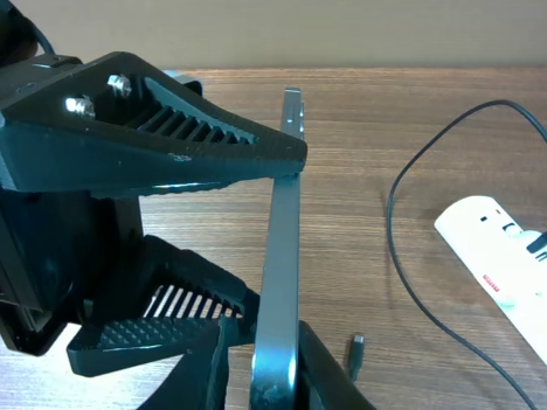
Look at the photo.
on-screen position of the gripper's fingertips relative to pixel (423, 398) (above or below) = above
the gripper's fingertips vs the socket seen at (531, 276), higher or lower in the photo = lower
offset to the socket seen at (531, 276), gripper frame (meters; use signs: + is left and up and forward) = -0.23, -0.12, 0.20
